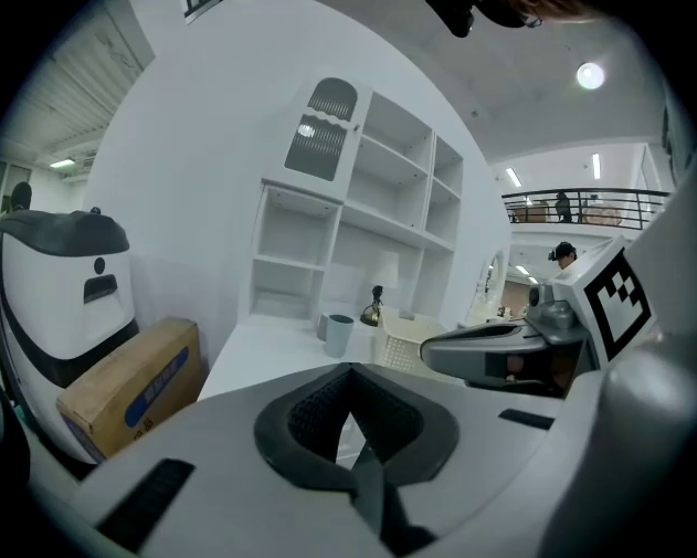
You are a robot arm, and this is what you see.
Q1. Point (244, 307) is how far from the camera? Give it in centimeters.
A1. about 52.8 centimeters

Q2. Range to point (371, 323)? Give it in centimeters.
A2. about 82.8 centimeters

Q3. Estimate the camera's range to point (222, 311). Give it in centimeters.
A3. about 68.2 centimeters

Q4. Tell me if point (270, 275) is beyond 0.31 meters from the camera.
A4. yes

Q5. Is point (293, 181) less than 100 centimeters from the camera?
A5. yes

